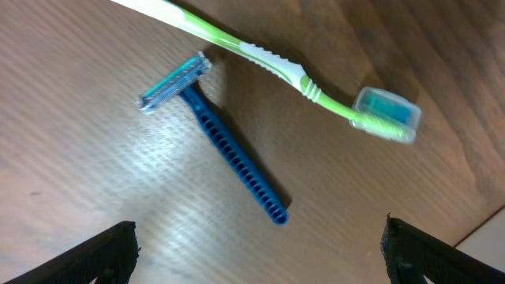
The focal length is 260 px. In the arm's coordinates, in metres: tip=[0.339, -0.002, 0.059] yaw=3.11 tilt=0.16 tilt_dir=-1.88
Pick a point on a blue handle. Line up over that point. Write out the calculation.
Blue handle: at (239, 161)
Going straight down, the gripper lands at: (248, 166)
Error right in the image ≈ -0.005 m
Error up in the image ≈ 0.003 m
Image right, in the arm's axes = (cos(yaw), sin(yaw)) = (cos(3.11), sin(3.11)) = (-1.000, 0.032)
Image up, in the arm's axes = (-sin(yaw), cos(yaw)) = (-0.032, -1.000)
Move = error right * image right + error up * image up = -0.005 * (-1.000, 0.032) + 0.003 * (-0.032, -1.000) = (0.005, -0.003) m
Target = tip + move = (0.339, -0.002) + (0.005, -0.003) = (0.344, -0.005) m
Length of the move = sqrt(0.005^2 + (-0.003)^2) = 0.006 m
Lined up already (within 0.02 m)? 0.006 < 0.02, so yes
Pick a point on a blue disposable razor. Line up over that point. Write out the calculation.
Blue disposable razor: at (174, 86)
Going straight down, the gripper lands at: (248, 166)
Error right in the image ≈ -0.040 m
Error up in the image ≈ 0.048 m
Image right, in the arm's axes = (cos(yaw), sin(yaw)) = (cos(3.11), sin(3.11)) = (-1.000, 0.032)
Image up, in the arm's axes = (-sin(yaw), cos(yaw)) = (-0.032, -1.000)
Move = error right * image right + error up * image up = -0.040 * (-1.000, 0.032) + 0.048 * (-0.032, -1.000) = (0.038, -0.049) m
Target = tip + move = (0.339, -0.002) + (0.038, -0.049) = (0.377, -0.051) m
Length of the move = sqrt(0.038^2 + (-0.049)^2) = 0.062 m
Lined up already (within 0.02 m)? 0.062 >= 0.02, so no
